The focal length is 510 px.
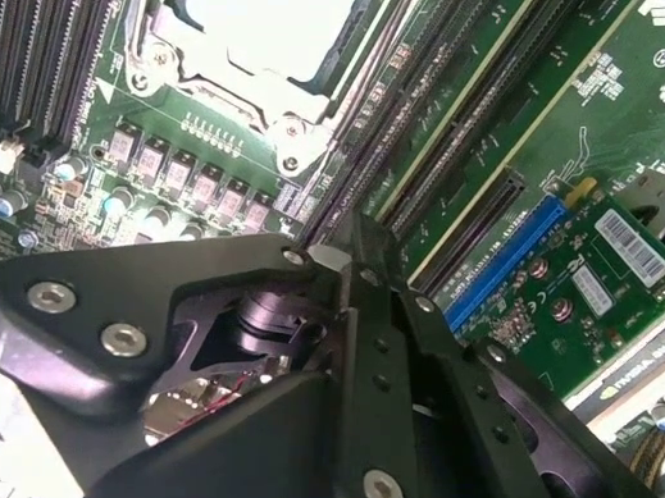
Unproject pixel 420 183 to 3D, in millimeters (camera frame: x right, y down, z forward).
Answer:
(31, -23, 178)

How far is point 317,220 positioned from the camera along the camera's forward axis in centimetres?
18.8

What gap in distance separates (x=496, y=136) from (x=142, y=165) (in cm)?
11.9

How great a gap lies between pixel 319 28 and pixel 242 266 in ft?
0.277

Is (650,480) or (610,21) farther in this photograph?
(650,480)

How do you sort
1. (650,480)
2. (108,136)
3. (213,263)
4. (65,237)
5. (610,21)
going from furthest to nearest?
1. (650,480)
2. (65,237)
3. (108,136)
4. (610,21)
5. (213,263)

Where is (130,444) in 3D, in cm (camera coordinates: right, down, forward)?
(-2.8, 2.7, 6.8)

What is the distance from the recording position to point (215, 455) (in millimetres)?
64

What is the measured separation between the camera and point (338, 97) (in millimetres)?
164

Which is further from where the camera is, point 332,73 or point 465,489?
point 332,73

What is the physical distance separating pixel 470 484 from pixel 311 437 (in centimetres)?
2.6

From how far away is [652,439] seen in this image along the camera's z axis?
0.746 feet

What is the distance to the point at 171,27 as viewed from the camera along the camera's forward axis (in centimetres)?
15.3

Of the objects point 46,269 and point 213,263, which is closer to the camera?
point 46,269

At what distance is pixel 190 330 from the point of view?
0.321 feet

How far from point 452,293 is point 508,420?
0.373 ft

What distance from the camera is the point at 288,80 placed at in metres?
0.160

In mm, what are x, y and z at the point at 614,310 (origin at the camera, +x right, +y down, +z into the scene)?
(73, 16, 130)

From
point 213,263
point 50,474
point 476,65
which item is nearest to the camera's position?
point 50,474

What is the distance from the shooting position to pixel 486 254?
0.630ft

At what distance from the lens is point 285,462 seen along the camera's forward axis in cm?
6.8

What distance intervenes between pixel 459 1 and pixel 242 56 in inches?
2.60

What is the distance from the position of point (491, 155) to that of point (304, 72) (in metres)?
0.063
